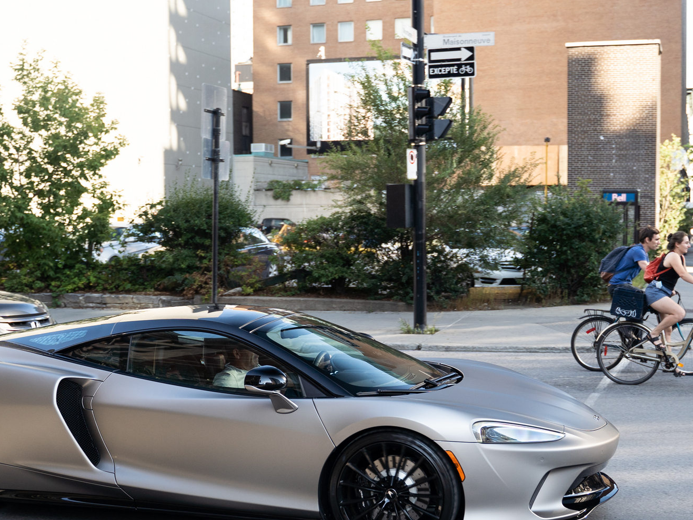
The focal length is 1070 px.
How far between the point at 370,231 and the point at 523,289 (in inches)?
143

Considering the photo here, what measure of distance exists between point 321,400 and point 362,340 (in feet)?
3.86

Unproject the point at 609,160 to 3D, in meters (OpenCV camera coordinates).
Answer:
(9.18, -3.46, 37.47)

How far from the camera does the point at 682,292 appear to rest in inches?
1019

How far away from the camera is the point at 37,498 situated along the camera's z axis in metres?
6.03

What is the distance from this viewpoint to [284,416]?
18.2ft

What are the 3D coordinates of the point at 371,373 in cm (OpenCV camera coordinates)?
(14, 63, 593)

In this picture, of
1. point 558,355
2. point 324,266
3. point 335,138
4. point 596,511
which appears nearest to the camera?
point 596,511

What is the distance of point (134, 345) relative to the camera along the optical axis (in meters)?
6.03

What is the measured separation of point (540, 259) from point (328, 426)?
1672 cm

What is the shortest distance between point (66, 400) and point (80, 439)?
0.77 ft

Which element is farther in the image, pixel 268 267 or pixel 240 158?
pixel 240 158

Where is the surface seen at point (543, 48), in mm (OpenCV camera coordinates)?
(11346, -12186, 62023)

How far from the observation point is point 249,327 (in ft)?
19.6

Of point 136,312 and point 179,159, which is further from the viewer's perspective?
point 179,159

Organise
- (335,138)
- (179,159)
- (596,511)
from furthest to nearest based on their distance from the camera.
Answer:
(179,159), (335,138), (596,511)

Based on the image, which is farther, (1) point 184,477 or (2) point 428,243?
(2) point 428,243

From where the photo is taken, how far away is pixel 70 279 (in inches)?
858

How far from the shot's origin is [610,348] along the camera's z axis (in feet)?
38.6

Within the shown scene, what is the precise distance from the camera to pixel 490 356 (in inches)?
574

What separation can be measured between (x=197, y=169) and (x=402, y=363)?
57.3 meters

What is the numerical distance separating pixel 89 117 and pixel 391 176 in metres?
6.10

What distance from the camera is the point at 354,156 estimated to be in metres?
20.3
